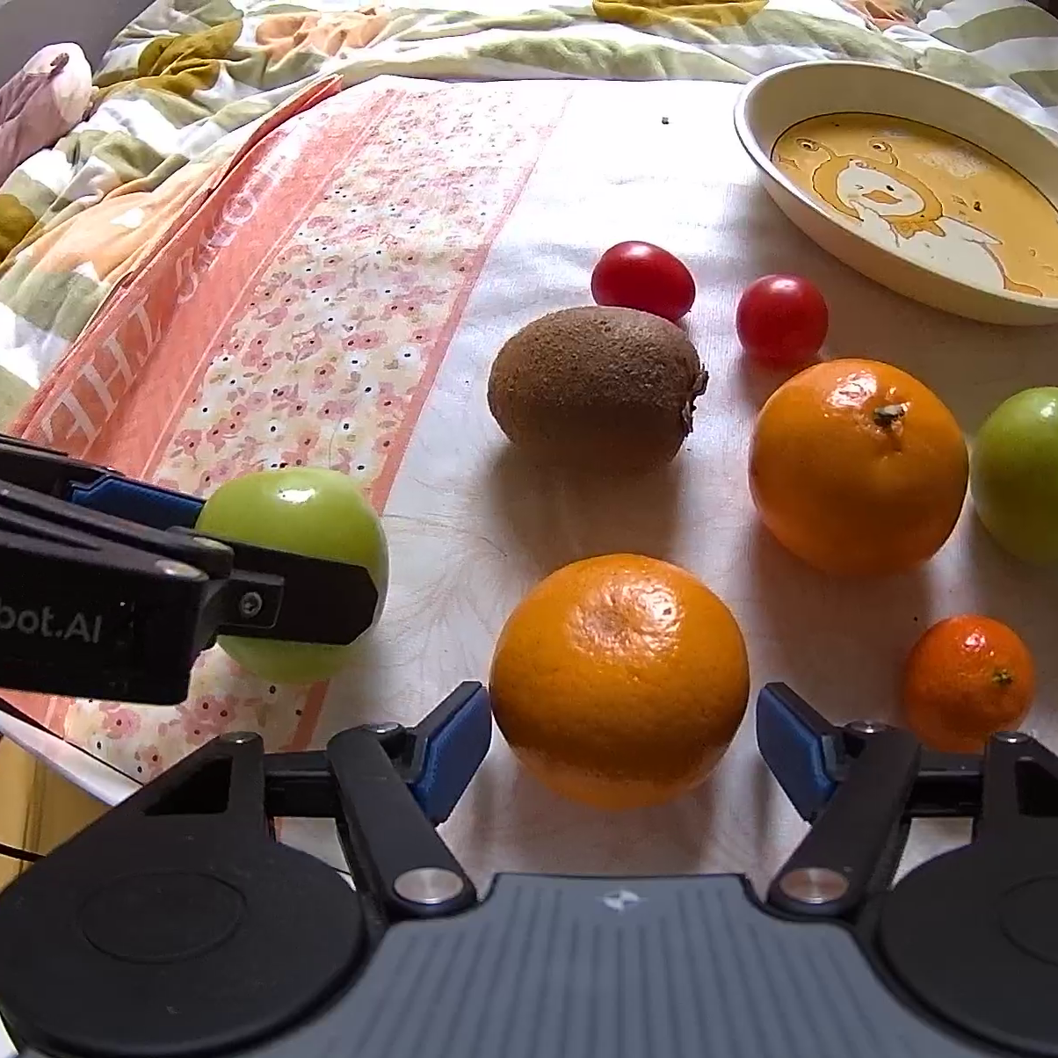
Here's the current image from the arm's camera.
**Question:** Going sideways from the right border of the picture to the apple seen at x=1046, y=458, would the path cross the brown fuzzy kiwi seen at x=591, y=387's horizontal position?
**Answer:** No

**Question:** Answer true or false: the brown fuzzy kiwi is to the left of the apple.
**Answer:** True

